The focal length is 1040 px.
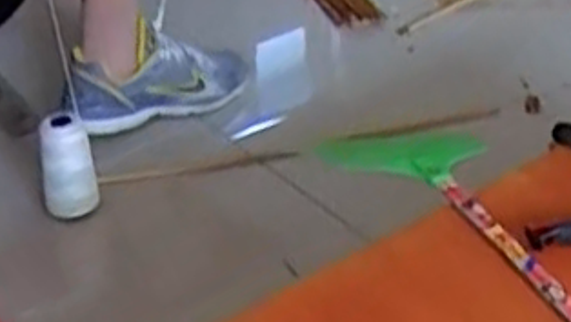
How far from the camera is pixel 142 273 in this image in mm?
1099

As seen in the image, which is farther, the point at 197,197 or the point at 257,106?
the point at 257,106

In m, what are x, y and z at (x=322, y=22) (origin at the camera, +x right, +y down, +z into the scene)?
(0.053, -0.196, 1.473)

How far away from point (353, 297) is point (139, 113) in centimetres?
60.8

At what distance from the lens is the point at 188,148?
1.236 meters

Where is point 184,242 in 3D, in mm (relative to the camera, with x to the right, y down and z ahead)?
(-107, 87, 1116)

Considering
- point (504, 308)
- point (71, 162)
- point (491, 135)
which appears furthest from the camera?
point (491, 135)

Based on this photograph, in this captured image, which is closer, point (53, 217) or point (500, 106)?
point (53, 217)

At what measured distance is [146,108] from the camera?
3.958 feet

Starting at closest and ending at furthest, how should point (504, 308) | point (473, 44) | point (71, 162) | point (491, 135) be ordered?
point (504, 308) → point (71, 162) → point (491, 135) → point (473, 44)

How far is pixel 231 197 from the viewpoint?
1133 millimetres

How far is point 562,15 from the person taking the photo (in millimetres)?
1460

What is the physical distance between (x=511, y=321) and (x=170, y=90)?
66.3 cm

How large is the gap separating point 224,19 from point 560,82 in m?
0.474

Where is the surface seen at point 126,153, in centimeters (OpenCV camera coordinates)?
(-18.1, -0.9, 119.7)

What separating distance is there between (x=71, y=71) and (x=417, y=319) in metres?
0.623

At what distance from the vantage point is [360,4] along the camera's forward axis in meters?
1.500

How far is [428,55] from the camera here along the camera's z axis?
1385mm

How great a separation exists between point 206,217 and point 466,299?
20.36 inches

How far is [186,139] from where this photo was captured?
4.048 ft

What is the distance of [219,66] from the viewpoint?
1.286 meters

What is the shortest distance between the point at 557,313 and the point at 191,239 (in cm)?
54.7
